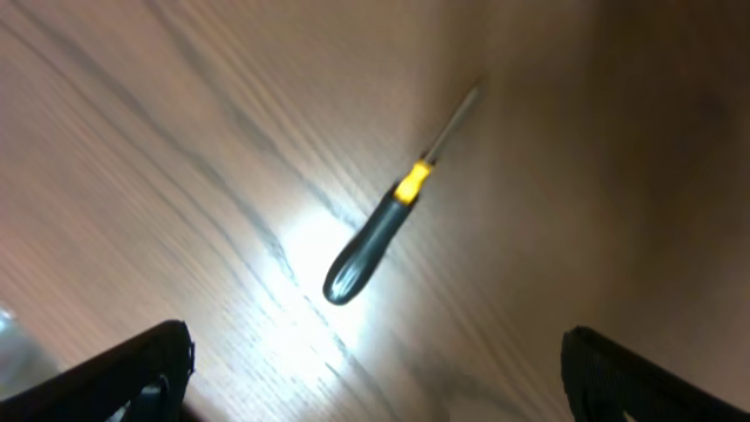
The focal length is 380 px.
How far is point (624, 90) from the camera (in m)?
0.198
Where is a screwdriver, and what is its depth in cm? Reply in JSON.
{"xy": [358, 259], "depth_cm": 22.2}
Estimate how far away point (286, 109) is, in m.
0.226
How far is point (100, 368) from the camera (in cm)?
6.7
